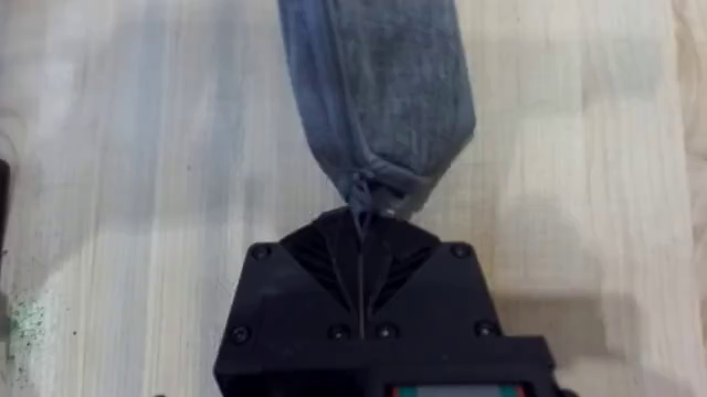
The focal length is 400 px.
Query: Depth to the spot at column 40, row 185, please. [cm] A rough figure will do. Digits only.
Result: 25
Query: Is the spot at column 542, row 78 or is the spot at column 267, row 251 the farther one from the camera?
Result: spot at column 542, row 78
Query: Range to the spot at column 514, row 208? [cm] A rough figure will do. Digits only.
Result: 21
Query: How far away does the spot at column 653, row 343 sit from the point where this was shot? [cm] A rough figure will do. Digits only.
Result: 19
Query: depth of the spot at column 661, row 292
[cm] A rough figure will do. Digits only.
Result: 19
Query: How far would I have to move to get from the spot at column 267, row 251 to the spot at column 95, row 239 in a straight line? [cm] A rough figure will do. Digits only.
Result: 15
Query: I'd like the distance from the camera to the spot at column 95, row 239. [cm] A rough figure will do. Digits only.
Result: 24
